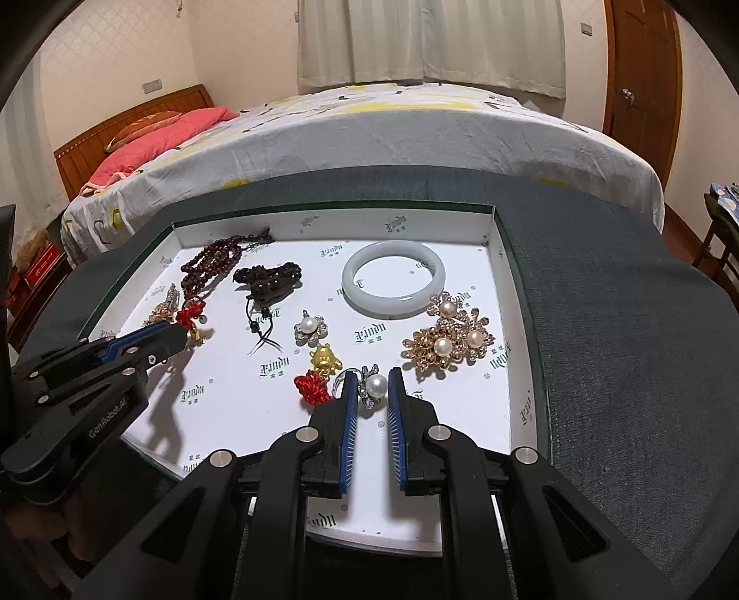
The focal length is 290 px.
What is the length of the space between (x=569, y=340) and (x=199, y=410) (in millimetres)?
227

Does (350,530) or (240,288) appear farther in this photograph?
(240,288)

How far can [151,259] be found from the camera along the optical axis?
22.8 centimetres

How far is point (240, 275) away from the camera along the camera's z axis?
0.196m

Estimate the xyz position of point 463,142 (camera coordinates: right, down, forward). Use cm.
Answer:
(13.7, -25.4, 36.1)

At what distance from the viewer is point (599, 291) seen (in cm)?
16.8

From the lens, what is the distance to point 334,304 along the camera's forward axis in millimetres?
182

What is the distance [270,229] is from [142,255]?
14.8cm

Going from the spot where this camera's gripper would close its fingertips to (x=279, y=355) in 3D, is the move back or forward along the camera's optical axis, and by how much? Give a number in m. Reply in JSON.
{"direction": "forward", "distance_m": 0.030}

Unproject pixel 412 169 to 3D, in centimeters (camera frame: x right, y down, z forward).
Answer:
(5.7, -20.5, 37.8)

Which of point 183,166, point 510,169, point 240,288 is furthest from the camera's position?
point 183,166

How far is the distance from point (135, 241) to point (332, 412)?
51.2 cm

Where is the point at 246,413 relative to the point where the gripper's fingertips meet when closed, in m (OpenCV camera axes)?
(-0.069, 0.020, 0.005)

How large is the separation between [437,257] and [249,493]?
0.565 ft

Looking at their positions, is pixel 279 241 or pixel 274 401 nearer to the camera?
pixel 274 401

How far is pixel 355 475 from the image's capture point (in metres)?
0.110

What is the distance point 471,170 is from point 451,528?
43.1cm

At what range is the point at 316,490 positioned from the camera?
0.064 meters

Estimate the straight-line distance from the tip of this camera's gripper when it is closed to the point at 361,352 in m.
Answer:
0.030

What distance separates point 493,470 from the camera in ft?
0.217

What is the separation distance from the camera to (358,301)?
17.3 centimetres

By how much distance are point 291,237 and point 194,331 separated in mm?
119

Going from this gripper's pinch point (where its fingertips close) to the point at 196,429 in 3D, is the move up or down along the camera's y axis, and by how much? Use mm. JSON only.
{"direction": "down", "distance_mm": 32}

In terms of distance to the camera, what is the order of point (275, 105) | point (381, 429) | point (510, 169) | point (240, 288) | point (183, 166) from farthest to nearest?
point (275, 105), point (183, 166), point (510, 169), point (240, 288), point (381, 429)

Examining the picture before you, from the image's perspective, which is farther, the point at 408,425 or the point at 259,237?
the point at 259,237

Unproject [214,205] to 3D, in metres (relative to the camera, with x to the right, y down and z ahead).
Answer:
(-0.266, -0.174, 0.398)

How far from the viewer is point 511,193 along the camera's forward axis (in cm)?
30.9
